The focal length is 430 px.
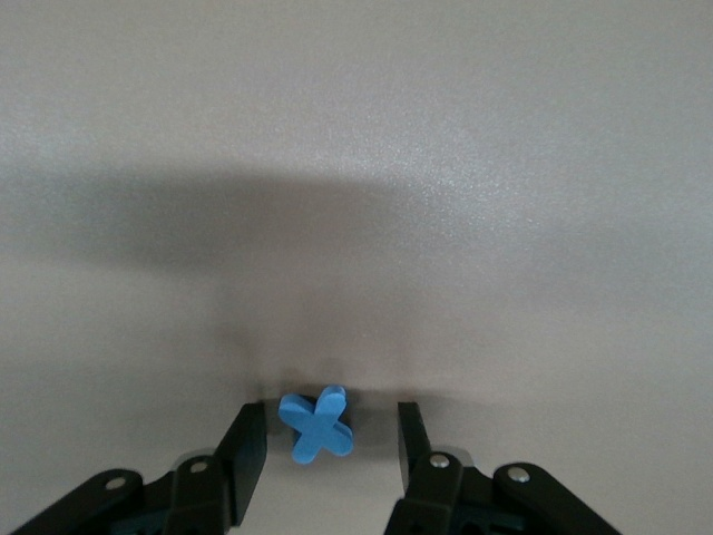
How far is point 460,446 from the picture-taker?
0.163 metres

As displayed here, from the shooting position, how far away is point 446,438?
0.162 meters

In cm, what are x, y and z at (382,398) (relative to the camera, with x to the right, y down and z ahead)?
(0.9, 4.7, 15.8)

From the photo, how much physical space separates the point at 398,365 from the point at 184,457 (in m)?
0.086

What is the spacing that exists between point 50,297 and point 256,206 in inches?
3.04

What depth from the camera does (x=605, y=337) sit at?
0.520 ft

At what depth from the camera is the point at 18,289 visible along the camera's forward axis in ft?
0.475

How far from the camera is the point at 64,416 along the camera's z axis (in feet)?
0.501

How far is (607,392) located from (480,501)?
8.6 cm

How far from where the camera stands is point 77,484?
0.157 meters

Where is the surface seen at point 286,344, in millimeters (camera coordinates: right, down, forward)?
(-26, 27, 153)

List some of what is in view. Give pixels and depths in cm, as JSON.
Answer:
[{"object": "blue X-shaped letter", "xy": [318, 424], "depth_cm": 15.1}]

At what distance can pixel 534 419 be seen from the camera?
162 mm

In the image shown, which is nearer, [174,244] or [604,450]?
[174,244]

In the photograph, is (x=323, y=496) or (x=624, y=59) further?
(x=323, y=496)

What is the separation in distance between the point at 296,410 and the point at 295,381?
0.011 metres

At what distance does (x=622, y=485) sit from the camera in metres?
0.169
